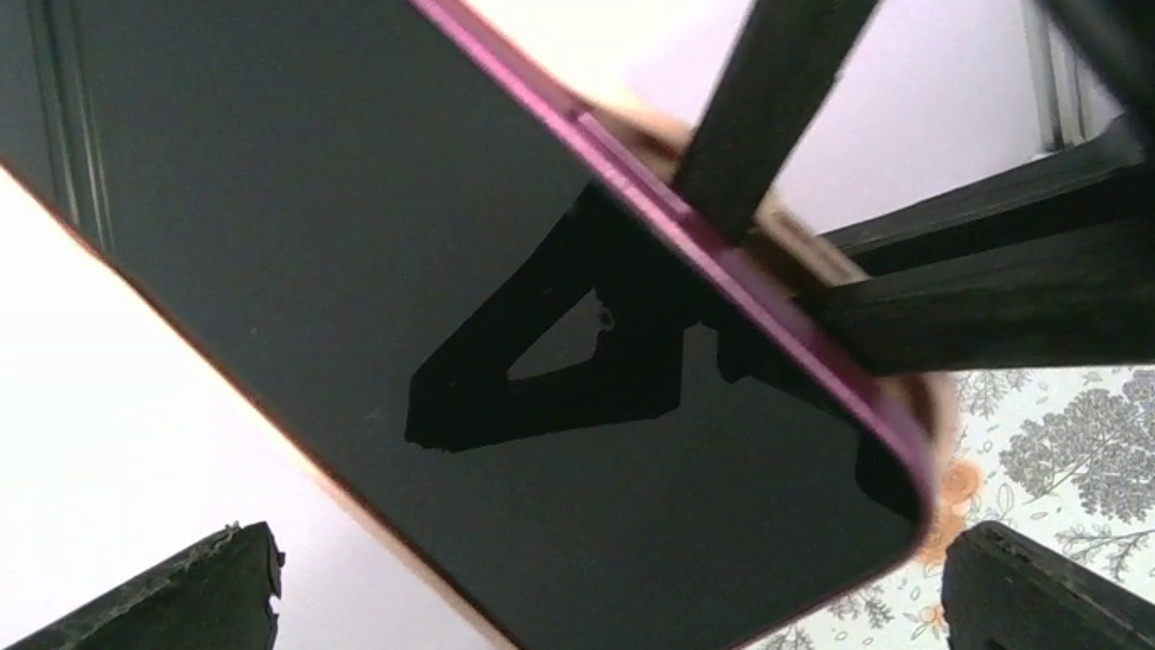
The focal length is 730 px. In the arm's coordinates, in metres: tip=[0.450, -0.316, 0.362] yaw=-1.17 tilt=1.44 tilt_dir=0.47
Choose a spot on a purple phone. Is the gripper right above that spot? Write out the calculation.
Purple phone: at (553, 388)
Spot straight below the gripper: (607, 566)
Gap right in the picture ≈ 0.005 m, after correcting for the viewing angle (in raw pixels, the point is left of the landing spot)
Gap up in the picture ≈ 0.007 m
Picture right, in the arm's axes = (cos(yaw), sin(yaw)) = (cos(-1.17), sin(-1.17)) = (0.390, -0.921)
Picture up, in the arm's axes = (-sin(yaw), cos(yaw)) = (0.921, 0.390)
Move = gap right · picture right + gap up · picture up = 0.005 · (0.390, -0.921) + 0.007 · (0.921, 0.390) = (0.008, -0.002) m
Target = tip + move = (0.450, -0.316) + (0.008, -0.002) = (0.458, -0.318) m
Length of the move = √(0.008² + (-0.002)²) = 0.008 m
Lined up (within 0.02 m)? 0.008 < 0.02, so yes
